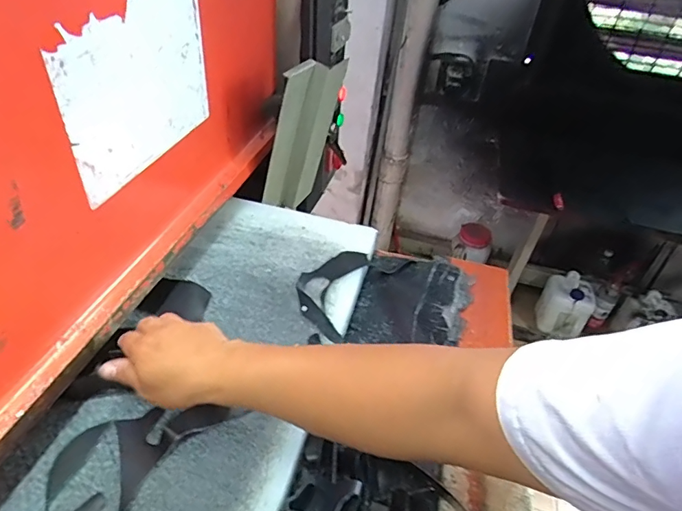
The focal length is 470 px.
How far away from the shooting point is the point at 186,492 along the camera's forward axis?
1.396 feet

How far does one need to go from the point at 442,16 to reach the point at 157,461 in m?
1.455

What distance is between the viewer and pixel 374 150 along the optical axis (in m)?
1.862

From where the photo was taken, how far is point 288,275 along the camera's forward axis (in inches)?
25.79

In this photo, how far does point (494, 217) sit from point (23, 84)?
201.9 centimetres

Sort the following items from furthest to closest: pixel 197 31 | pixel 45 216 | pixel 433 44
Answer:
pixel 433 44 > pixel 197 31 > pixel 45 216

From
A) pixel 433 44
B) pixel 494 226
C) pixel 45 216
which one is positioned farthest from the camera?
pixel 494 226

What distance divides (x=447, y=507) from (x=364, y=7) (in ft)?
4.617

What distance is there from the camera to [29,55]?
0.347m

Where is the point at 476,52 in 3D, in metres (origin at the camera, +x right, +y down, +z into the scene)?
(0.449, -0.675, 1.553)

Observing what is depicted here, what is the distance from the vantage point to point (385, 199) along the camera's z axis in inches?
80.35

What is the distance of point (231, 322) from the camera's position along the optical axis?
0.582m

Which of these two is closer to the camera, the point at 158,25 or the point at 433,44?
the point at 158,25

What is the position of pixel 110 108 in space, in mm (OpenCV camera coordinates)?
(-220, -141, 445)

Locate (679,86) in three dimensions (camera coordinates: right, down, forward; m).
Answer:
(1.007, -0.505, 1.396)

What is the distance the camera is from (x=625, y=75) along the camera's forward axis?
1560mm

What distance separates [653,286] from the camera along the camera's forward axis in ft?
7.126

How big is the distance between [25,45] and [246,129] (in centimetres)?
43.4

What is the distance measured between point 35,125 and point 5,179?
0.162ft

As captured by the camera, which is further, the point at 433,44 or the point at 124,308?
the point at 433,44

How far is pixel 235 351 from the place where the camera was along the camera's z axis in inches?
16.03

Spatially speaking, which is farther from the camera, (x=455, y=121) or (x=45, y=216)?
(x=455, y=121)

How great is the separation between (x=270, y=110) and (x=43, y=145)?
0.475 m
